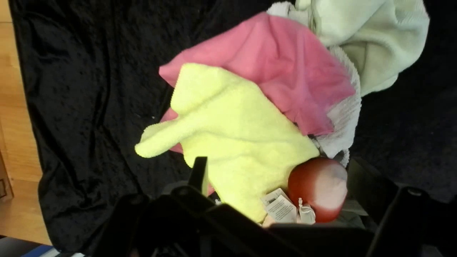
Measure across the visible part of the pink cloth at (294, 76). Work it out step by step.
Physical size ≈ 18.4 cm
Endpoints: (202, 42), (348, 96)
Size in the image = √((348 − 202)² + (96 − 42)²) = 156 px
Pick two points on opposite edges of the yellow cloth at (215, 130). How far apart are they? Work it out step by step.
Physical size ≈ 16.9 cm
Endpoints: (170, 104), (289, 172)
Size in the image = √((289 − 170)² + (172 − 104)²) = 137 px
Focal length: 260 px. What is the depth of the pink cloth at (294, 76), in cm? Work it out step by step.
Depth = focal length × physical size ÷ size in the image = 260 × 18.4 ÷ 156 = 30.7 cm
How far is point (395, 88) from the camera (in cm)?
35.6
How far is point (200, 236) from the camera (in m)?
0.095
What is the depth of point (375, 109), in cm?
36.8
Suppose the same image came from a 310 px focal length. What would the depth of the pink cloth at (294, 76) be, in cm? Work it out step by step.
Depth = focal length × physical size ÷ size in the image = 310 × 18.4 ÷ 156 = 36.6 cm
